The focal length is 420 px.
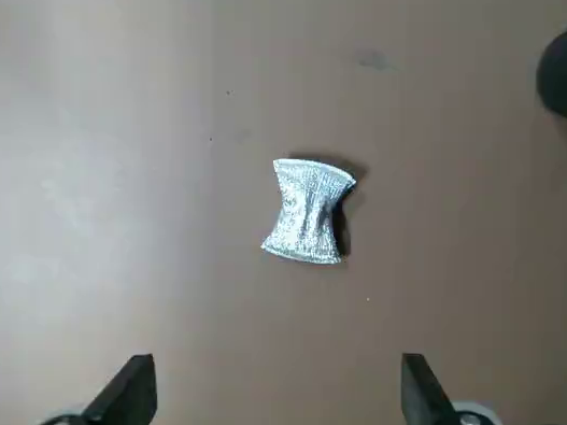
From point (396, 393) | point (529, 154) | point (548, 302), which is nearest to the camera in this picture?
point (529, 154)

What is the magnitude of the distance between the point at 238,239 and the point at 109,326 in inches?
8.42

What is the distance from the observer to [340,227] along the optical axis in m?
0.494

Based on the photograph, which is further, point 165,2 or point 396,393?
point 396,393

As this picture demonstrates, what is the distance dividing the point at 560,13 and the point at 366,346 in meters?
0.436

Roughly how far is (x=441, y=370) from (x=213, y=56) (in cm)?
47.3

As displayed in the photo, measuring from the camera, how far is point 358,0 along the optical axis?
1.430 feet

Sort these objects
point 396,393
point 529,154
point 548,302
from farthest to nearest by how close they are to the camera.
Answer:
point 396,393, point 548,302, point 529,154

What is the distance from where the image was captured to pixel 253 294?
52.5 cm

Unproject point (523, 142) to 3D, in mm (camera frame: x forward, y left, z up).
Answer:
(451, -269, 79)

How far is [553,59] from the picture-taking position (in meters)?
0.406

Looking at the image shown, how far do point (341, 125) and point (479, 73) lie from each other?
0.520 ft

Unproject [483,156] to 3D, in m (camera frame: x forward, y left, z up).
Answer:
(0.459, -0.227, 0.063)

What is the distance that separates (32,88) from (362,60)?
378mm

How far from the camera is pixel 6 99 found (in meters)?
0.498

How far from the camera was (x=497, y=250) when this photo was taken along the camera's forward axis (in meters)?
0.482

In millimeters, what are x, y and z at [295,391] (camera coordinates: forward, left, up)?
(551, -16, -237)

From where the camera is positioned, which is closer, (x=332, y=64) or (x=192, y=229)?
(x=332, y=64)

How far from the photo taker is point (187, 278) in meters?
0.528

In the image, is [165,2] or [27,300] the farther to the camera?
[27,300]

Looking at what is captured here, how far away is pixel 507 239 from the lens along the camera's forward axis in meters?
0.478

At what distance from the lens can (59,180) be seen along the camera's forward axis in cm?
51.5

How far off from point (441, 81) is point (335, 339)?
1.097 ft
